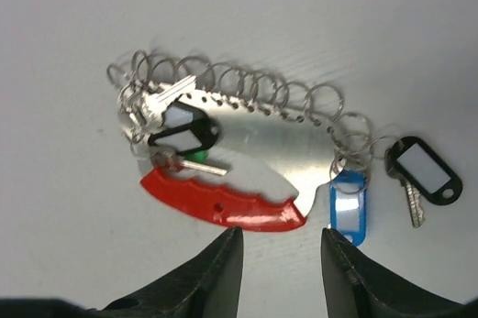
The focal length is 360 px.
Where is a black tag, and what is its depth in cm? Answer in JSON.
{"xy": [411, 158], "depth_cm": 20.7}
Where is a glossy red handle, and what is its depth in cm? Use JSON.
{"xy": [217, 205], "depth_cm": 24.7}
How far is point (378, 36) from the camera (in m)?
0.194
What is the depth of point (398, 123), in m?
0.205
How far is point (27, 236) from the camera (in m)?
0.310
